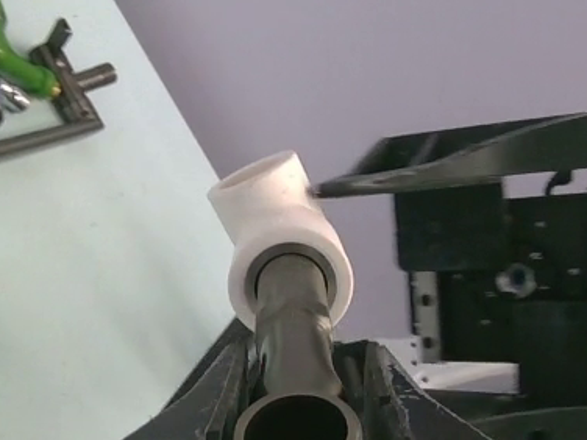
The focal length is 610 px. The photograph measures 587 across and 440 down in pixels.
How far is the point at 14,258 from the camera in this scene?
457 mm

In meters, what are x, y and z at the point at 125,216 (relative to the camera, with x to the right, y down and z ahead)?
(-0.162, -0.002, 0.599)

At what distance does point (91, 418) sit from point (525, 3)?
0.627m

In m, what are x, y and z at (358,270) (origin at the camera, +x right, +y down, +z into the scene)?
(0.094, 0.074, 0.877)

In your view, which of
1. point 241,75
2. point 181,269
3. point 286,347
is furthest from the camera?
point 241,75

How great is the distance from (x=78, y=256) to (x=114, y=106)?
212 mm

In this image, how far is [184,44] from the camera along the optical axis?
2.679 ft

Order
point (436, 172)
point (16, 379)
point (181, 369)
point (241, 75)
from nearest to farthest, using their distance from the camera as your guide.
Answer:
point (436, 172) → point (16, 379) → point (181, 369) → point (241, 75)

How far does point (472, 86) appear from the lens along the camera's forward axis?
0.748m

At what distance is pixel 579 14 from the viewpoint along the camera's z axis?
0.696 m

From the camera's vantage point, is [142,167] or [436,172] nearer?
[436,172]

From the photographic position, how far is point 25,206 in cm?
49.0

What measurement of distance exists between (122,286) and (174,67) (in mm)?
380

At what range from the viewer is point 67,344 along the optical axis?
1.518 feet

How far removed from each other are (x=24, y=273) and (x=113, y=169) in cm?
18.3

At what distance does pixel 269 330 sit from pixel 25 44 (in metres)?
0.534

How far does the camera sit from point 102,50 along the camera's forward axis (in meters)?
0.695

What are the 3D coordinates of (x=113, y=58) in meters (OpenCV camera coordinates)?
(-0.200, -0.178, 0.708)

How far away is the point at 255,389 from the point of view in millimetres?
125

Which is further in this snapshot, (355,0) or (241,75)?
(241,75)

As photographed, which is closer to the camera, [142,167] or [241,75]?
[142,167]

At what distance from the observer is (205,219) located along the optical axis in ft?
2.400

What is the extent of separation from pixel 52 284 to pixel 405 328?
0.556 meters
